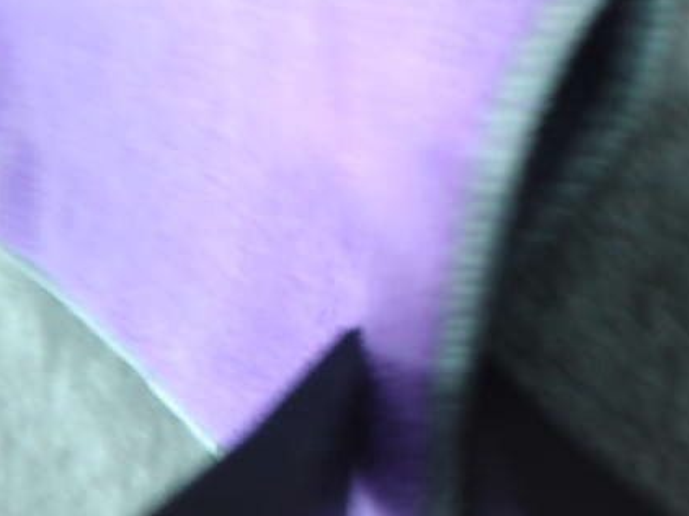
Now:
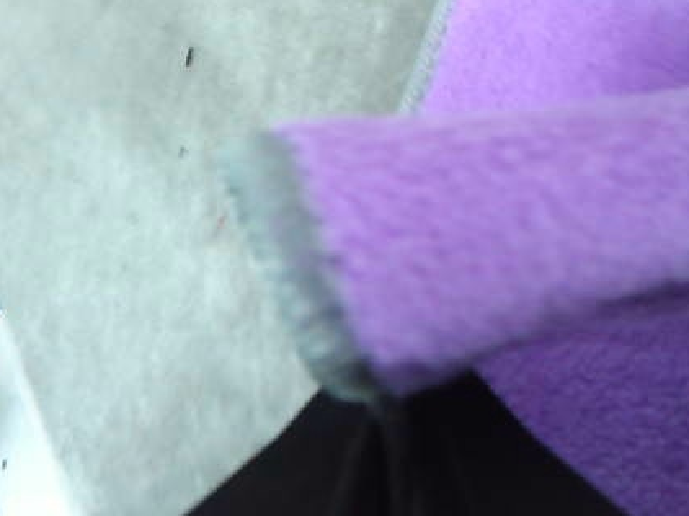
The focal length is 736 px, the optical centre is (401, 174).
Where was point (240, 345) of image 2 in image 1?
out of view
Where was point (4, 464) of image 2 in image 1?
out of view
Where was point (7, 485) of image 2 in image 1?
out of view
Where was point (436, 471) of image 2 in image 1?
on the gripper
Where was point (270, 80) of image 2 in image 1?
out of view
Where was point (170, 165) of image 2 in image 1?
out of view
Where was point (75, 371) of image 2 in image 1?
out of view
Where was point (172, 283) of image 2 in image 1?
out of view
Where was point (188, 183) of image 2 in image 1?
out of view
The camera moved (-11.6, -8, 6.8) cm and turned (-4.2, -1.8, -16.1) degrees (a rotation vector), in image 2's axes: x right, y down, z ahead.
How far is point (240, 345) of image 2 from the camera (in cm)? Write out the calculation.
In image 1: out of view, so can't triangulate
Depth by eye ~ 24.2 cm
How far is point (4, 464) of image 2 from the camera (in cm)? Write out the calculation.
In image 1: out of view, so can't triangulate
Depth by eye ~ 36.8 cm
